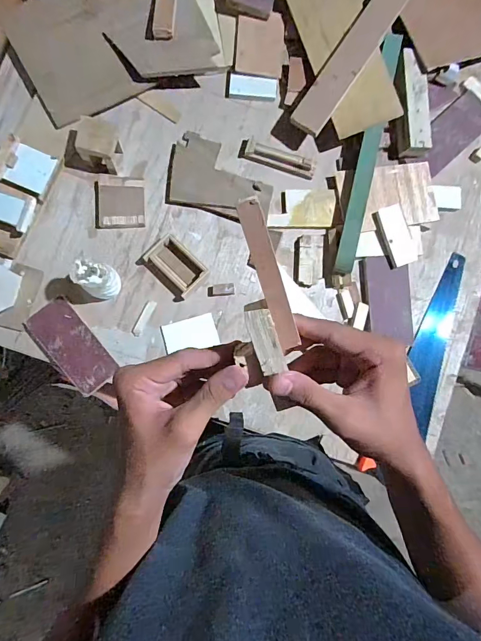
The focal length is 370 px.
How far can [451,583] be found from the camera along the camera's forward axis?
0.297m

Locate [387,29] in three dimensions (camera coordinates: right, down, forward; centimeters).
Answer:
(30.0, -59.4, 78.6)

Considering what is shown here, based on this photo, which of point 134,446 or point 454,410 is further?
point 454,410

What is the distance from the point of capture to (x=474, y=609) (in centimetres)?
29.9

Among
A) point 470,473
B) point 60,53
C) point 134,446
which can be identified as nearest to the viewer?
point 134,446

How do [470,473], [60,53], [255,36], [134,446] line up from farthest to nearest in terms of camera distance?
[470,473] → [255,36] → [60,53] → [134,446]

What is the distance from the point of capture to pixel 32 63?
0.756 metres

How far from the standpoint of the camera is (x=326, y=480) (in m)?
0.440

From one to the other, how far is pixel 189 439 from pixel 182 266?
54.6 centimetres

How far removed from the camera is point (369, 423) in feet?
0.832

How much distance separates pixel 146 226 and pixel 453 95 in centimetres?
74.6

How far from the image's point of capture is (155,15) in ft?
2.499

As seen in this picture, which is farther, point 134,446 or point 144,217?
point 144,217

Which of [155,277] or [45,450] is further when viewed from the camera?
[45,450]

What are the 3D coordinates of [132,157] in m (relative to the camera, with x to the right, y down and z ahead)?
(-0.226, -0.339, 0.780)

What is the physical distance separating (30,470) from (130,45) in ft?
4.792

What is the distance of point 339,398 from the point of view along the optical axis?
0.837 ft

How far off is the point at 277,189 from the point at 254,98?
0.213 m

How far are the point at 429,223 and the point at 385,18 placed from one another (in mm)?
423

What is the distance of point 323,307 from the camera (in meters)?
0.779

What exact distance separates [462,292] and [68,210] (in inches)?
33.43

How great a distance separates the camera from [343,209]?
2.601ft

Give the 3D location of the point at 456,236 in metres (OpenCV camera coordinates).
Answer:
(0.473, -0.182, 0.823)
